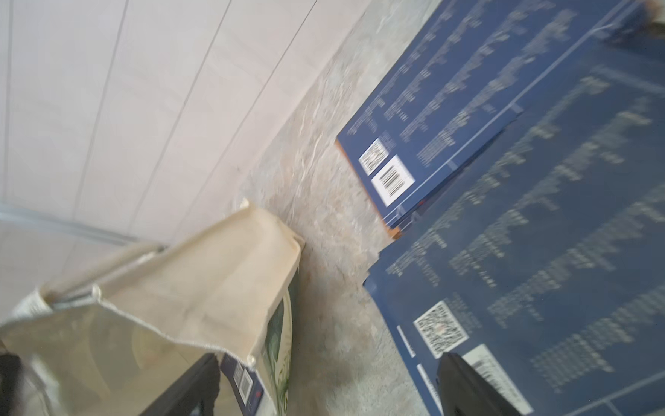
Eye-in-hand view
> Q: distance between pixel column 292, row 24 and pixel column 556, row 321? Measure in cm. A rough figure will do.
57 cm
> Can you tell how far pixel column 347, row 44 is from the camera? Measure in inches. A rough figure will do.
19 in
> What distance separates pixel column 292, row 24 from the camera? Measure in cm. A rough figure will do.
50 cm
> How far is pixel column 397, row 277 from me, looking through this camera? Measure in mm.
206 mm
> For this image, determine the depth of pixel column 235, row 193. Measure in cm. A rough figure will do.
74 cm
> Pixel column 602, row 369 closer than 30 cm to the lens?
yes
